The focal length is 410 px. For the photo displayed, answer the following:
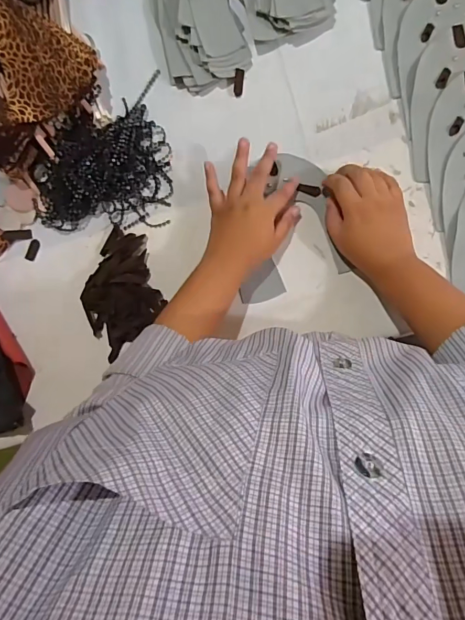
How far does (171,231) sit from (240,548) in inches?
15.78

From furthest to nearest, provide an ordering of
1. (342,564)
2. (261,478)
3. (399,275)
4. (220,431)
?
(399,275) > (220,431) > (261,478) > (342,564)

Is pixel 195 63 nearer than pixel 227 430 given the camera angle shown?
No

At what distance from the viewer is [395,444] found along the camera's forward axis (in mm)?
196

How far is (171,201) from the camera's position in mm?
496

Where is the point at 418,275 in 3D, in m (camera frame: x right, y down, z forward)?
(0.184, -0.034, 0.401)

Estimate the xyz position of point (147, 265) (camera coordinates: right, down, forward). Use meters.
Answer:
(-0.104, -0.055, 0.496)

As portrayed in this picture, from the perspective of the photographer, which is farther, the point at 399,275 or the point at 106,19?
the point at 106,19

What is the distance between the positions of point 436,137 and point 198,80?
0.929 feet

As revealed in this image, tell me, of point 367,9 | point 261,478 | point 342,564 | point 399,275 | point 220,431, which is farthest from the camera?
point 367,9

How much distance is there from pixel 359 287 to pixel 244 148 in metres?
0.202

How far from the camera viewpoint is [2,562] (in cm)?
16.4

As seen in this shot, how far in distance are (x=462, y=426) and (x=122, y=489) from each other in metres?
0.163

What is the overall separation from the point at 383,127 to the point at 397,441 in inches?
15.53

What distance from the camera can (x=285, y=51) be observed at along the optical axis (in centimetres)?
47.8

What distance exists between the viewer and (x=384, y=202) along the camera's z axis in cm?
41.7

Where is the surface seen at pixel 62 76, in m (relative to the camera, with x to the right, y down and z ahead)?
(-0.188, -0.259, 0.443)

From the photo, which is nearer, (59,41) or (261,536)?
(261,536)

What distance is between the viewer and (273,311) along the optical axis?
1.539ft

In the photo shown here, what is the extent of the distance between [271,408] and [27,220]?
17.52 inches

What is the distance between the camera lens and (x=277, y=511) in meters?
0.165

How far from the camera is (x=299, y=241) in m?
0.474

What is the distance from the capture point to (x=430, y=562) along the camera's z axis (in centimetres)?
15.6
